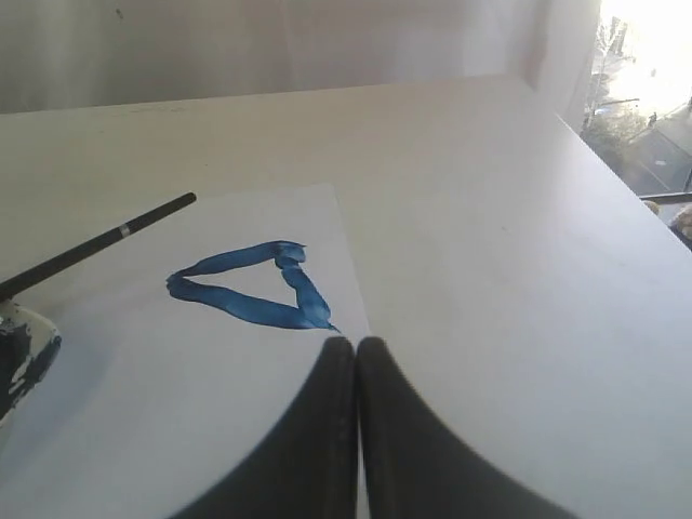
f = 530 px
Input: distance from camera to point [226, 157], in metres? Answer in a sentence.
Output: Point [226, 157] appears at a camera distance of 0.559 m.
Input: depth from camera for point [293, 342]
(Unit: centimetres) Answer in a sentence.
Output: In camera coordinates, point [293, 342] has a depth of 34.0 cm.
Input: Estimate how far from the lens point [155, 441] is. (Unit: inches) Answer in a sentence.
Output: Point [155, 441] sits 11.4 in from the camera.
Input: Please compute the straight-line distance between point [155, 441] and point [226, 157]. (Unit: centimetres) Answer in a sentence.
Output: The distance from point [155, 441] to point [226, 157] is 33.2 cm.
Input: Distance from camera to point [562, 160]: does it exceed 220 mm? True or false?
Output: True
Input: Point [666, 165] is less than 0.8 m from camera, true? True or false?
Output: False
